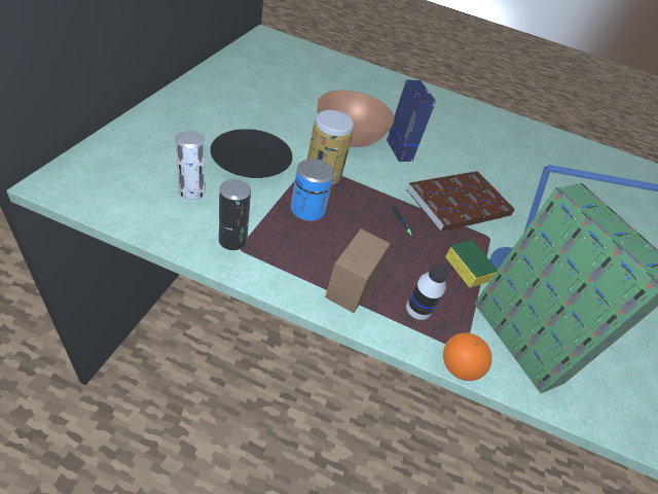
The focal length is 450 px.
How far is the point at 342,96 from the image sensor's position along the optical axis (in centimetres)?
120.0

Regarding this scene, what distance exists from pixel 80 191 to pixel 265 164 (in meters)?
0.383

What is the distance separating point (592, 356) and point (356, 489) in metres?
0.900

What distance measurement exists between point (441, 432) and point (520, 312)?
35.28 inches

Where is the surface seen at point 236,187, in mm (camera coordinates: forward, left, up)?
(766, 156, 100)

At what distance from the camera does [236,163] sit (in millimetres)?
1020

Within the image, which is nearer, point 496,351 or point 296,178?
point 496,351

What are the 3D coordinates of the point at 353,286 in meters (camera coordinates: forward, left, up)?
(0.756, -0.041, -0.066)

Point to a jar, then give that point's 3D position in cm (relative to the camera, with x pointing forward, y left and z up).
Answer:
(331, 140), at (93.6, -0.5, 22.1)

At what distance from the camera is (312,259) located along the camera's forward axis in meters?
0.867

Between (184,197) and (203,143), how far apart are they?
0.129m

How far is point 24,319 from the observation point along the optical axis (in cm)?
150.0

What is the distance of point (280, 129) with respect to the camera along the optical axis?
1.153 m

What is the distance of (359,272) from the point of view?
73.6cm

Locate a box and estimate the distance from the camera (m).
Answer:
(570, 286), 0.668 m

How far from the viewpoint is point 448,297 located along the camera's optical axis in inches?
34.07

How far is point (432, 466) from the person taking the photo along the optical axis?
4.655 ft

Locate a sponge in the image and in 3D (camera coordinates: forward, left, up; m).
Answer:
[471,263], at (0.885, -0.280, -0.033)

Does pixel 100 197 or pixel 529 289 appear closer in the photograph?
pixel 529 289

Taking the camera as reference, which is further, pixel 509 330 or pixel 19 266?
pixel 19 266

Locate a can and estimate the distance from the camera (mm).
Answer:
[233, 214], 775 mm
